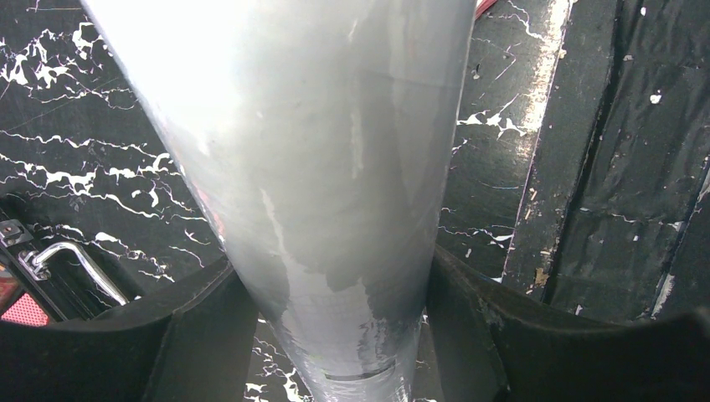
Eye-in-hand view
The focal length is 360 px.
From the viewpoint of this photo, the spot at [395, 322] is 10.7 centimetres away.
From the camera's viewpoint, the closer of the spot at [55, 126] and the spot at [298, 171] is the spot at [298, 171].
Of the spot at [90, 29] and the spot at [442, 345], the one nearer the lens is the spot at [442, 345].
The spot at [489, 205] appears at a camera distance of 25.8 centimetres.
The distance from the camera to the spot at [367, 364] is 12.2 centimetres.
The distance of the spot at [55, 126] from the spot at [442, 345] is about 40.4 centimetres.
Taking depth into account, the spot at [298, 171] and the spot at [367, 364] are 8.7 centimetres apart.
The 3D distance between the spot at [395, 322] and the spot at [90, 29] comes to 36.7 centimetres.
